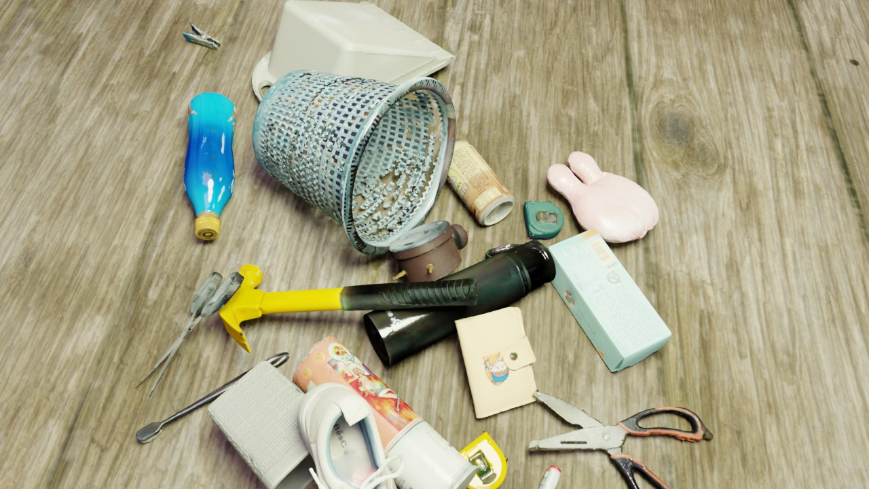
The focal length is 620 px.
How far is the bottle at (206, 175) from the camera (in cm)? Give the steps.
Opposite edges: (214, 92), (205, 240)
True size ≈ 19.9 cm
Size in pixels = sqrt((214 - 205)^2 + (240 - 92)^2) = 148 px
Distance = focal length * true size / size in pixels = 620 * 19.9 / 148 = 83.4 cm
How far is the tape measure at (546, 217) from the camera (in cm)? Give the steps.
Opposite edges: (524, 220), (564, 220)
True size ≈ 5.5 cm
Size in pixels = 564 - 524 = 40 px
Distance = focal length * true size / size in pixels = 620 * 5.5 / 40 = 85.2 cm
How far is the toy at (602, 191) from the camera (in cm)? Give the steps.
Opposite edges: (548, 169), (650, 230)
True size ≈ 16.7 cm
Size in pixels = sqrt((650 - 548)^2 + (230 - 169)^2) = 119 px
Distance = focal length * true size / size in pixels = 620 * 16.7 / 119 = 87.0 cm
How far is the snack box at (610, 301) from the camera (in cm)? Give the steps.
Opposite edges: (565, 239), (644, 359)
True size ≈ 18.2 cm
Size in pixels = sqrt((644 - 565)^2 + (359 - 239)^2) = 144 px
Distance = focal length * true size / size in pixels = 620 * 18.2 / 144 = 78.4 cm
